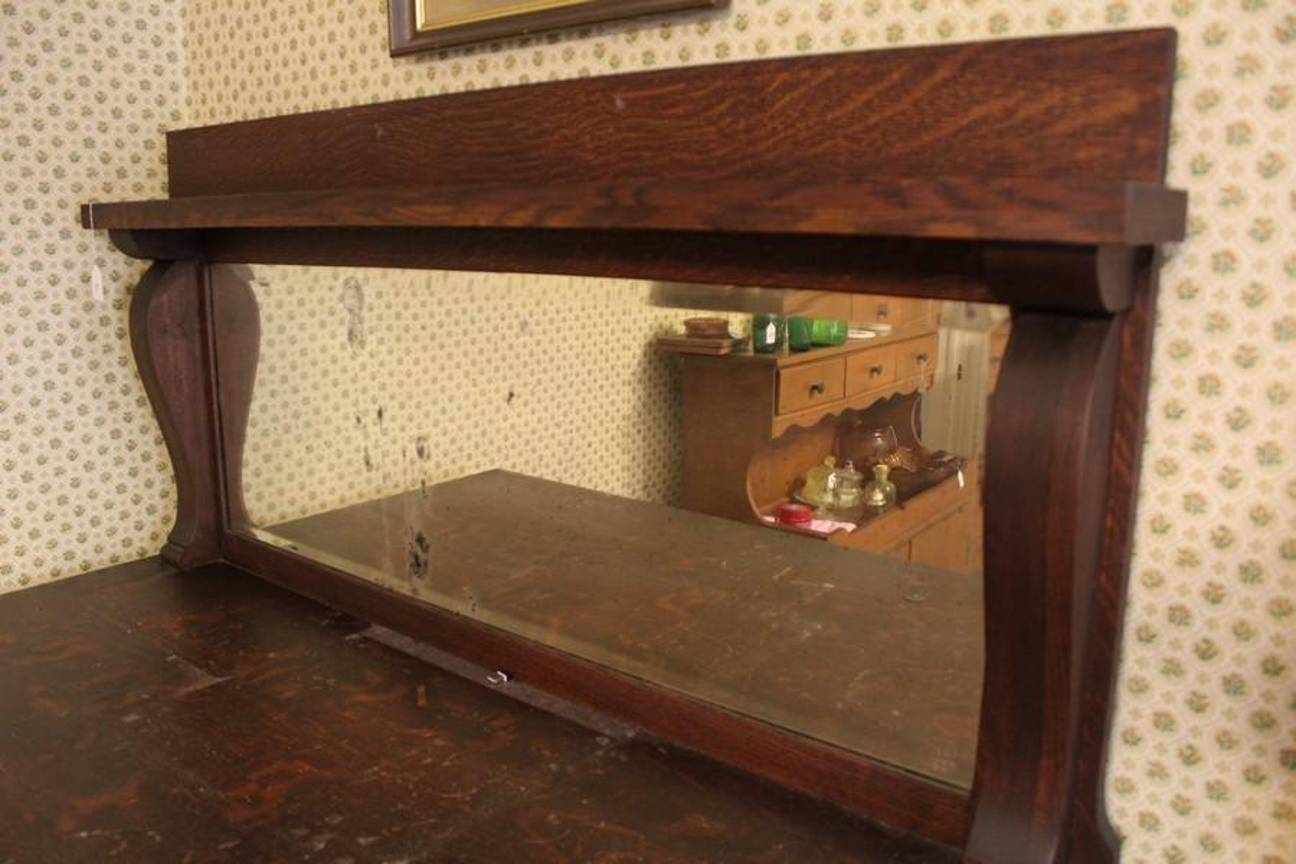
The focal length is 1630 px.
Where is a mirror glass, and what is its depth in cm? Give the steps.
Location: (654, 480)
Endpoints: (222, 365), (977, 566)
Size in pixels = √((977 − 222)² + (566 − 365)²) = 781 px
True size ≈ 82.7 cm
Distance = focal length × true size ÷ size in pixels = 1630 × 82.7 ÷ 781 = 172.6 cm
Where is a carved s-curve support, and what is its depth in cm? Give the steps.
Location: (196, 385)
Endpoints: (182, 238), (213, 560)
Size in pixels = √((213 − 182)² + (560 − 238)²) = 323 px
True size ≈ 44.3 cm
Distance = focal length × true size ÷ size in pixels = 1630 × 44.3 ÷ 323 = 223.6 cm
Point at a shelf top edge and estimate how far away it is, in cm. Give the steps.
Location: (703, 212)
Endpoints: (90, 212), (1178, 212)
Size in pixels = 1178 − 90 = 1088 px
True size ≈ 92.8 cm
Distance = focal length × true size ÷ size in pixels = 1630 × 92.8 ÷ 1088 = 139.0 cm
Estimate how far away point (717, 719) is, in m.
1.656
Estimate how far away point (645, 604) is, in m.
1.779
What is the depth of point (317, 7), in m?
2.013
